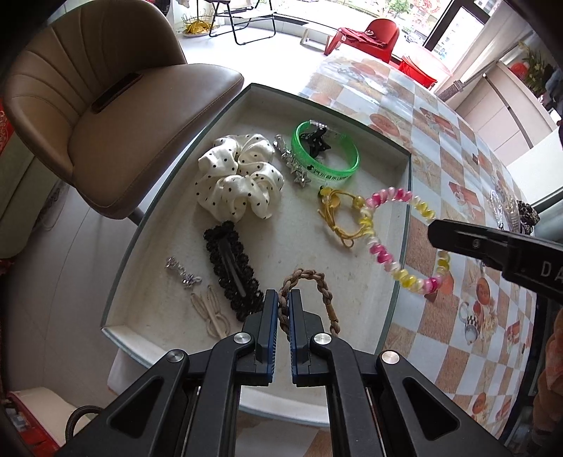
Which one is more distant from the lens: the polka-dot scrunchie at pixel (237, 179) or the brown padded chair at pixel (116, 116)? the brown padded chair
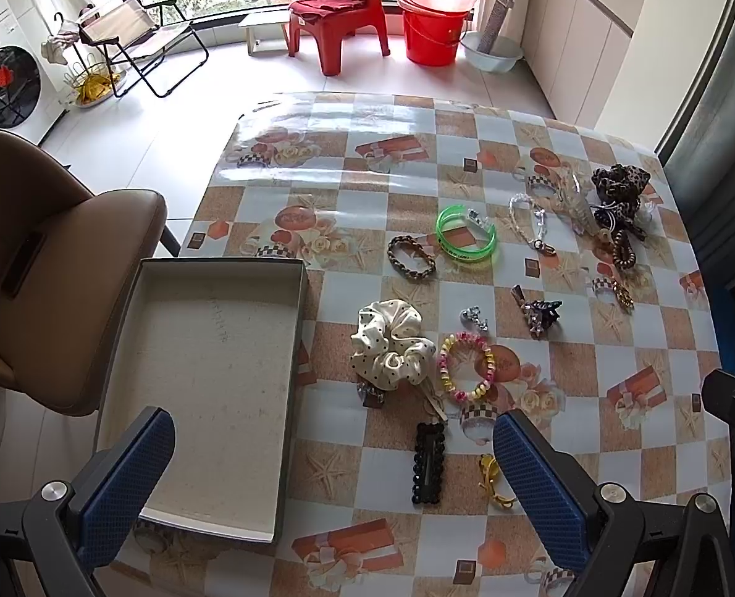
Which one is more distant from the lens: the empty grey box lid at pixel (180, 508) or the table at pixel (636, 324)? the table
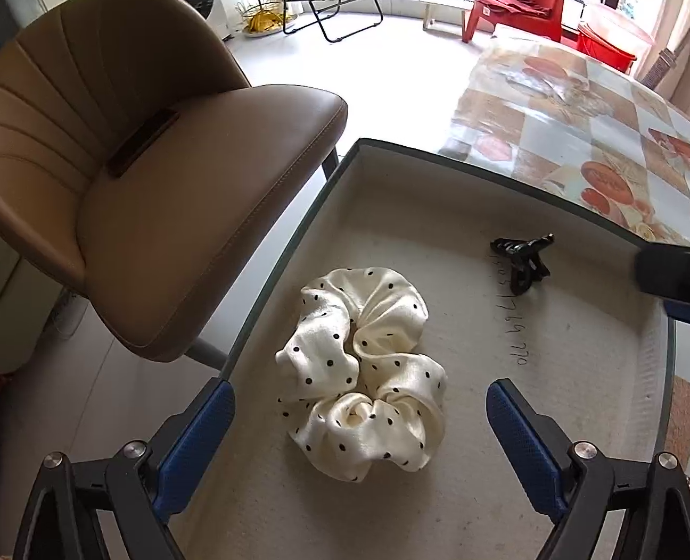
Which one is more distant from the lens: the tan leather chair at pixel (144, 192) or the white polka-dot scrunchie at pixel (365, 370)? the tan leather chair
